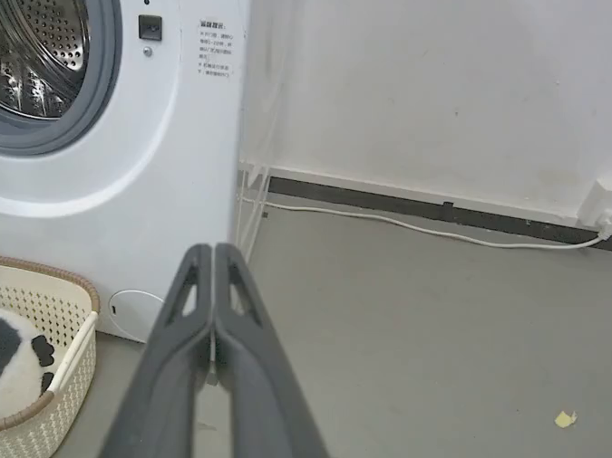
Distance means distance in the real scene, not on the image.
What distance separates pixel x=537, y=53 from pixel x=460, y=30? Reply in plain English.
That's roughly 14.0 centimeters.
how far between pixel x=241, y=99 and pixel x=574, y=214
Reply in plain English.
Straight line: 88.7 centimeters.
When you look at this photo, can you tell me which of the two, pixel x=537, y=53 or pixel x=241, y=99, is positioned farther away from the camera that took it? Reply in plain English.
Probably pixel x=537, y=53.
What's the z-distance of pixel x=460, y=30 from the camera? Reply in plain English.
Looks like 86.0 centimeters.
Give me the range from the camera to pixel x=534, y=0. Reply in plain English.
Pixel x=534, y=0 sits about 83.0 centimeters away.
